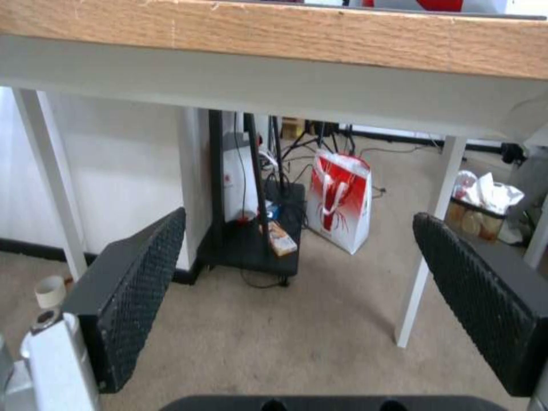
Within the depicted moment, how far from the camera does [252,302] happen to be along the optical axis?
1.089 metres

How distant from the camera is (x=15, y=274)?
1.125m

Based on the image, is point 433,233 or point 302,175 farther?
point 302,175

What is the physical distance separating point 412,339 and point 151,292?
1.109 meters

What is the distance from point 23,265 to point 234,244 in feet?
2.909

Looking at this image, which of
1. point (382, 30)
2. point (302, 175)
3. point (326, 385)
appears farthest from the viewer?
point (302, 175)

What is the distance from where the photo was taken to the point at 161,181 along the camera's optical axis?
0.989 metres

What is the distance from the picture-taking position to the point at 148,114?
905 millimetres

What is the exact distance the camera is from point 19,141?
1.019 m

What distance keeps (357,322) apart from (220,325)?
0.512m

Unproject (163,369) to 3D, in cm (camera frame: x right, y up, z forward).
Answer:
(-34.9, -37.8, 87.1)

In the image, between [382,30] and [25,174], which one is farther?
[25,174]

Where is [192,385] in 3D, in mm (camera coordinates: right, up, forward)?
(-251, -402, 843)

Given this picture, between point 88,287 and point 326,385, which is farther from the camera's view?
point 326,385

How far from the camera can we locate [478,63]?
6.38 inches

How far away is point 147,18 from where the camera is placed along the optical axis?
0.183 m

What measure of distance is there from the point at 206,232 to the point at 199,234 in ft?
0.249

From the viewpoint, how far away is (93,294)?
0.071 metres

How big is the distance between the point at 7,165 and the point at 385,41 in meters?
1.415

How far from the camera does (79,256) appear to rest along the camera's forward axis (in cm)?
107.7

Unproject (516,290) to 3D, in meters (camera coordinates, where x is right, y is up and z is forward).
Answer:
(0.066, -0.017, 0.076)

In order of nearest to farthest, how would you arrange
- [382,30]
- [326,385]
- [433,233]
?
[433,233] → [382,30] → [326,385]

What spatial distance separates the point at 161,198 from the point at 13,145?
22.58 inches
